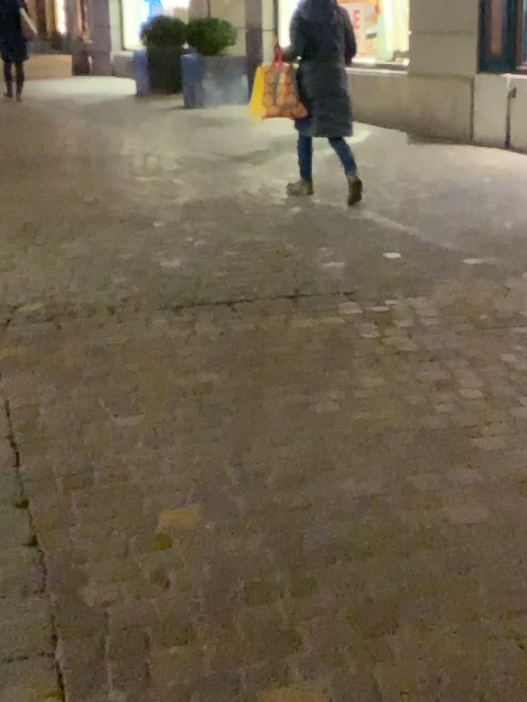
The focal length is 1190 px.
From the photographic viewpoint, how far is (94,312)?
4854mm

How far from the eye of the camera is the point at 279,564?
281 centimetres

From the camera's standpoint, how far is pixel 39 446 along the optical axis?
3532 millimetres

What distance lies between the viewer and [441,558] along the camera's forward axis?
281 centimetres

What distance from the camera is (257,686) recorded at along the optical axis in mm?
2346

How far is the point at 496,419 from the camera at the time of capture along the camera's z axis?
3.67m

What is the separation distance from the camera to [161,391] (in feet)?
13.0

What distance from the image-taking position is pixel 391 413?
3721 millimetres

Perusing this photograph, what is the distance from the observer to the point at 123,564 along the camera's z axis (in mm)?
2845
